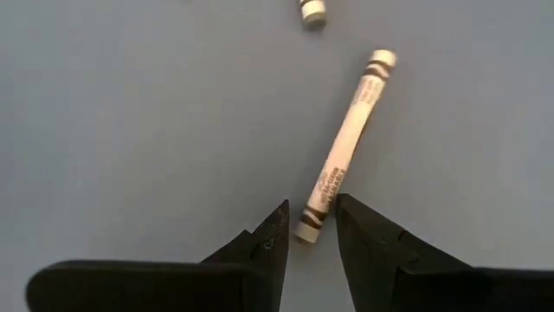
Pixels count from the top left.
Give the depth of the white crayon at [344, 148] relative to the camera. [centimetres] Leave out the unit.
10.5
